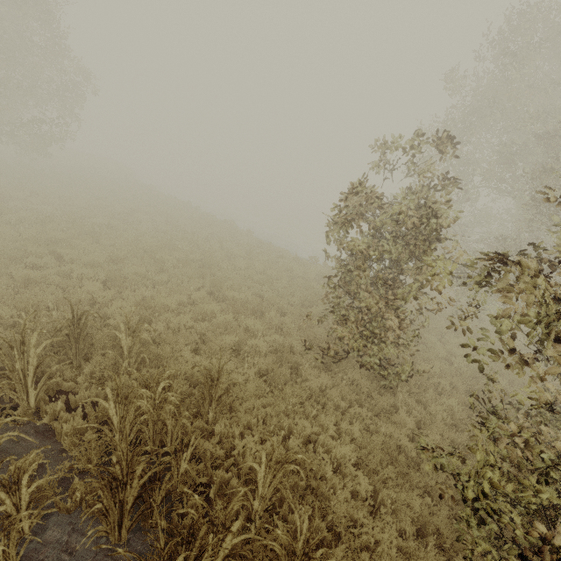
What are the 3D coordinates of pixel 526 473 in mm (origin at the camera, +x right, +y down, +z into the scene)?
(2785, 2190, 3178)

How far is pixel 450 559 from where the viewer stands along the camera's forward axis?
4.29 metres

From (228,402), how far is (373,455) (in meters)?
3.06

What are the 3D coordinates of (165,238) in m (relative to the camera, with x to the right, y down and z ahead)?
(-5.74, -2.07, 13.97)

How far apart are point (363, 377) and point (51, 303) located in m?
8.47

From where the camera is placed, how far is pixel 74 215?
13961mm

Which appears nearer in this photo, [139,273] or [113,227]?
[139,273]

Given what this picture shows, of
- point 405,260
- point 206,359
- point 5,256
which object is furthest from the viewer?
point 5,256

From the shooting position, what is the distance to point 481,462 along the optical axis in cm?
276

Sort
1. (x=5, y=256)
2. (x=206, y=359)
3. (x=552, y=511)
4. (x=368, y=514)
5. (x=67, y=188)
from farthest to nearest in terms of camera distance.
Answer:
(x=67, y=188) → (x=5, y=256) → (x=206, y=359) → (x=368, y=514) → (x=552, y=511)

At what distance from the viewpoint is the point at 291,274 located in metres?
13.9

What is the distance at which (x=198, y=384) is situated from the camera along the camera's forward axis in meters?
6.39

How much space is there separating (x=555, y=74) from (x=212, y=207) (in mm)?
25065

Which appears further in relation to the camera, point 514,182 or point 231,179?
point 231,179

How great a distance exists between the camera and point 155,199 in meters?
21.9

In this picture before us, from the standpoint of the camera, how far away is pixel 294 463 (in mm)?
4785

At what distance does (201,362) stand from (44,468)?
3038 mm

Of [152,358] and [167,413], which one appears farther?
[152,358]

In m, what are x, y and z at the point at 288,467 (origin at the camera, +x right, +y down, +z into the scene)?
(0.12, 2.59, 3.88)

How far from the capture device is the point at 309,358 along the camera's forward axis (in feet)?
25.8

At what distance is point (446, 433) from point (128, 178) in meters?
32.4

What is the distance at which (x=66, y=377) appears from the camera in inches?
225
